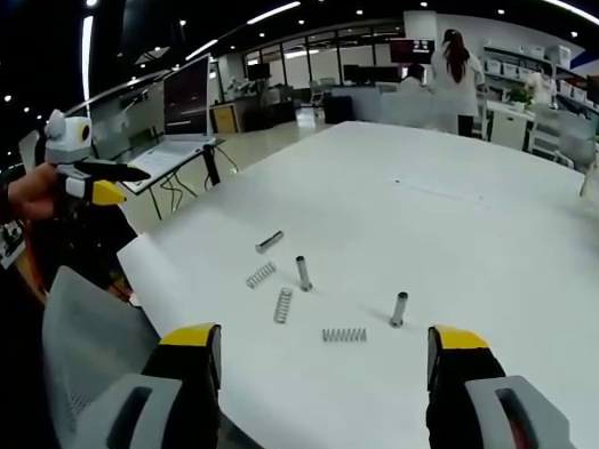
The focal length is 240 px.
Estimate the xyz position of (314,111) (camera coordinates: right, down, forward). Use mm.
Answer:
(320, -2607, 5142)

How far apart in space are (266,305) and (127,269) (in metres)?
0.368

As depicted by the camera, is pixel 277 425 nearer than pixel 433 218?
Yes

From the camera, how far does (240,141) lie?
441.1 cm

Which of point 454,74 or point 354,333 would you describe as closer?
point 354,333

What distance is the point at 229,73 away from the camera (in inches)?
210.87

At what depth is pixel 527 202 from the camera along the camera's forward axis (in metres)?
0.402

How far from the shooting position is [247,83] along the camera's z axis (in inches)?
191.50

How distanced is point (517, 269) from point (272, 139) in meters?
4.168

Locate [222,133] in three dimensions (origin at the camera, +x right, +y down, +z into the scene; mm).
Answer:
(-1823, -2113, 5160)

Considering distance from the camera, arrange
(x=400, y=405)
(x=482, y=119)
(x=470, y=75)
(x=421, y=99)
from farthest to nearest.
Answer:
1. (x=482, y=119)
2. (x=470, y=75)
3. (x=421, y=99)
4. (x=400, y=405)

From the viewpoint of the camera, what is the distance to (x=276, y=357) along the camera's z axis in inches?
10.21

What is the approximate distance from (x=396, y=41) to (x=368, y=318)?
361.2 centimetres

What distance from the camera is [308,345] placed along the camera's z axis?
0.266 meters

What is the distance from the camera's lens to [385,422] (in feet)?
0.559

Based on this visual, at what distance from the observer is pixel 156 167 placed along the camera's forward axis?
547 mm

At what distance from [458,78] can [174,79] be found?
1.845 meters

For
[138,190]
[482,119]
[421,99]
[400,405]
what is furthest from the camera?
[482,119]

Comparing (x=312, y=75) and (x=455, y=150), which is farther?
(x=312, y=75)

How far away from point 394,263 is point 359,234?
0.091m

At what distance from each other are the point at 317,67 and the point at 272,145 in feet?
10.350

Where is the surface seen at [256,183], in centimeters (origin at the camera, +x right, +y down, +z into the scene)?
(-12.4, -11.8, 68.1)

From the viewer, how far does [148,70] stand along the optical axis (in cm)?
427.1
